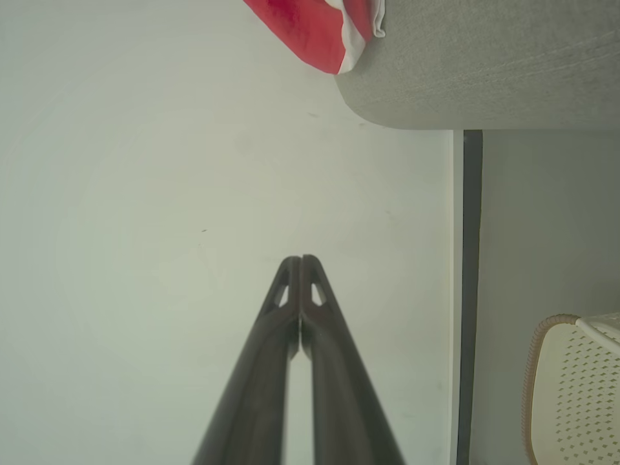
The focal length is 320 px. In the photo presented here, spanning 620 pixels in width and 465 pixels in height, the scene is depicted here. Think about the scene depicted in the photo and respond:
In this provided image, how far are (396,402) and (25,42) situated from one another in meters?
1.04

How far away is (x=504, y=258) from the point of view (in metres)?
0.59

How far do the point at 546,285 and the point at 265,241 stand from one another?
504 mm

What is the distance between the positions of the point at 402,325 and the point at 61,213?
73.4 centimetres

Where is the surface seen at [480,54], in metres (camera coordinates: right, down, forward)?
(0.094, -0.098, 0.177)

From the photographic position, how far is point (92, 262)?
0.59 meters

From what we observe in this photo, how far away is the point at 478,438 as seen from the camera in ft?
2.31

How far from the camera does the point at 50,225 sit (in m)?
0.57

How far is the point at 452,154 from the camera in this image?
0.64 m

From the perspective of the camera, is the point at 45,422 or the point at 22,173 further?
the point at 45,422

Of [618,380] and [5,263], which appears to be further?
[5,263]

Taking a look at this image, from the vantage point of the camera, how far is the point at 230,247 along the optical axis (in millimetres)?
624

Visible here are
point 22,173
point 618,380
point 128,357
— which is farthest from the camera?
point 128,357

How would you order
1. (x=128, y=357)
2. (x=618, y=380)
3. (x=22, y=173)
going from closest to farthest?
(x=618, y=380)
(x=22, y=173)
(x=128, y=357)

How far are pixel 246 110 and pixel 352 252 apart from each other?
0.34m

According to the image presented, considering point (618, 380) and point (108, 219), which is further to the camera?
point (108, 219)

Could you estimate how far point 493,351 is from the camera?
0.64 meters

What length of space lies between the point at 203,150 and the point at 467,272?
606mm

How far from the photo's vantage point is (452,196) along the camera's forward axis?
664 millimetres

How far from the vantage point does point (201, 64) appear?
0.54 meters

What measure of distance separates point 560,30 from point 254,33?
51.8 centimetres

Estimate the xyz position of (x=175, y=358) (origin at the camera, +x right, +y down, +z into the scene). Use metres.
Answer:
(-0.291, 0.273, 0.665)

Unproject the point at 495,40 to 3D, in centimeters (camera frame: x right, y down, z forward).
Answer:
(9.5, -9.9, 16.4)
